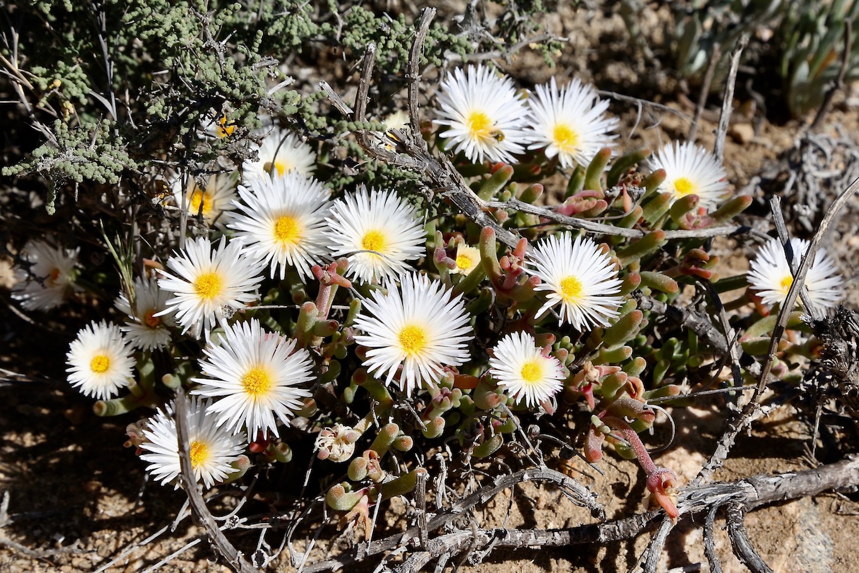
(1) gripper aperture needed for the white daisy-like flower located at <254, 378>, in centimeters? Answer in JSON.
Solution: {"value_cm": 3.9}
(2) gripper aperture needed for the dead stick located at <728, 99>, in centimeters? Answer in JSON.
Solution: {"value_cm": 0.4}
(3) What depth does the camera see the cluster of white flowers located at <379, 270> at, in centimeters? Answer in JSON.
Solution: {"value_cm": 33.7}
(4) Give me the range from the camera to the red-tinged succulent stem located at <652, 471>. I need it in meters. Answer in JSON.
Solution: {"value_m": 0.329}
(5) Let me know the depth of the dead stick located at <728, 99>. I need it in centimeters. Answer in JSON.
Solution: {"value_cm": 42.3}
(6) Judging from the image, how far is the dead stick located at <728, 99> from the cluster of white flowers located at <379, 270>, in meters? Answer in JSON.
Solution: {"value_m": 0.184}
